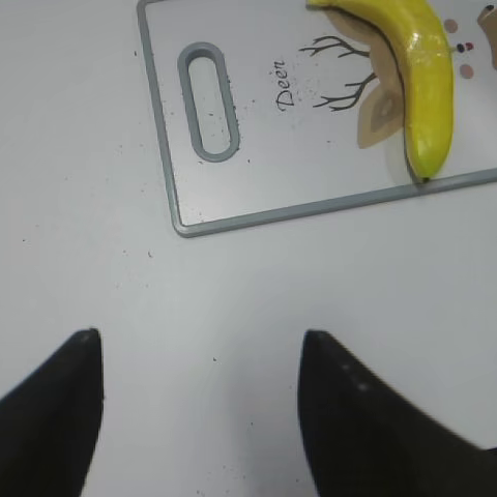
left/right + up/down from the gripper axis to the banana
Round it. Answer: right by 7 in and up by 3 in
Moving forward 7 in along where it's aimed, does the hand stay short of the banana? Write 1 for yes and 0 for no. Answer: 1
